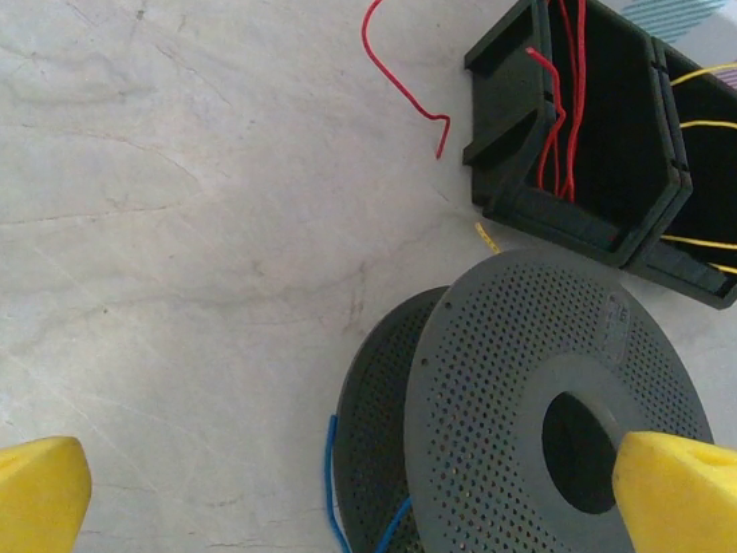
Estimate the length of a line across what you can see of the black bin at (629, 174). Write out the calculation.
Real span ≈ 18.1 cm
Edges: (465, 60), (682, 198)
Span in the image = √((682 - 465)² + (198 - 60)²) = 257 px
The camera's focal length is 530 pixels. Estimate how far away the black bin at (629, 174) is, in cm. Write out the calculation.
Depth = focal length × real span / span in the image = 530 × 18.1 / 257 = 37.3 cm
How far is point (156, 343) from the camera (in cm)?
23.6
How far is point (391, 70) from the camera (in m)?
0.369
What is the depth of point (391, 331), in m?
0.290
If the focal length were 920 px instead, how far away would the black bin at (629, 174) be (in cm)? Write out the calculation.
Depth = focal length × real span / span in the image = 920 × 18.1 / 257 = 64.8 cm
